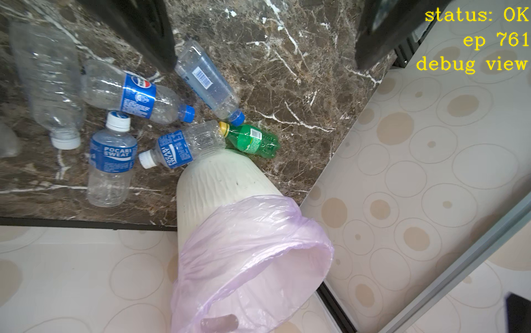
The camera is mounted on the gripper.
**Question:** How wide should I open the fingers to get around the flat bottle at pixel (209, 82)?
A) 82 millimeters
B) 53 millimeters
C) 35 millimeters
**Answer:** B)

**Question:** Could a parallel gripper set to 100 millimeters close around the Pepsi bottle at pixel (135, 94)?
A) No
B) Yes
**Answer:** B)

